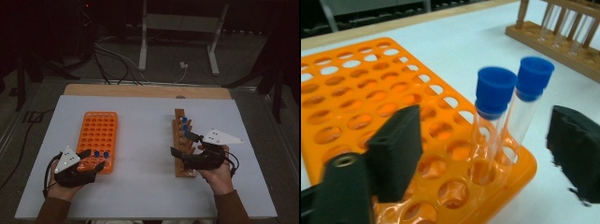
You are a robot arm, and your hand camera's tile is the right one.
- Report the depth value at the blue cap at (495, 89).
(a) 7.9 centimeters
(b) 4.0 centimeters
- a
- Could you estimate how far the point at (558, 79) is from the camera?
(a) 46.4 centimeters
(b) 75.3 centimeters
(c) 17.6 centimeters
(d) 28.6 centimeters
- d
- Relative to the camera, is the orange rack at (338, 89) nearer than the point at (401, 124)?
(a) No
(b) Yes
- a
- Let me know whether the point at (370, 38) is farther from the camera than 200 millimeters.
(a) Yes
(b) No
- a
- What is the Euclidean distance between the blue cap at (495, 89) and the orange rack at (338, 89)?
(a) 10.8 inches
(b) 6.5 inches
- b
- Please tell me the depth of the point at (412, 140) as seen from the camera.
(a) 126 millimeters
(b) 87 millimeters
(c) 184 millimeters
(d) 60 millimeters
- b
